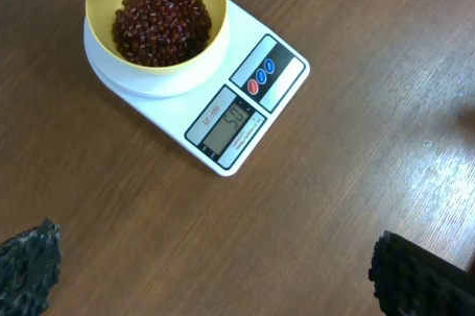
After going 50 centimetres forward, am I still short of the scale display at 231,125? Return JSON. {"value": false}
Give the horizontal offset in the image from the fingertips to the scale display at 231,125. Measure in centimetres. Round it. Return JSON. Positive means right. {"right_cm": 1}
